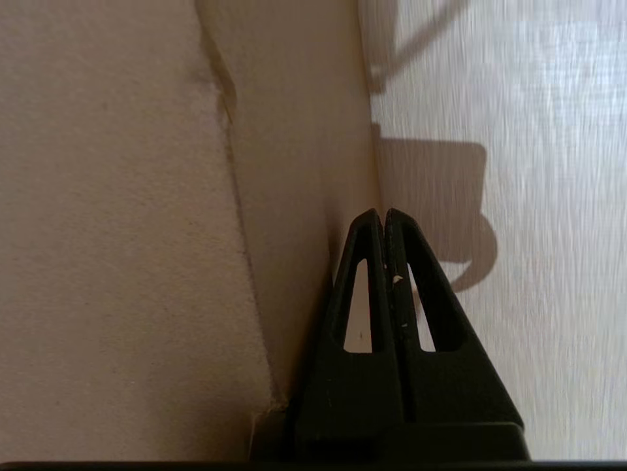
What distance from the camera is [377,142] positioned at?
0.188 meters

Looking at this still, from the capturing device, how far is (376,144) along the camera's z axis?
18.8 centimetres

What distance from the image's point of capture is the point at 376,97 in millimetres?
180

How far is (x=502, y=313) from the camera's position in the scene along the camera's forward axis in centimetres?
20.4
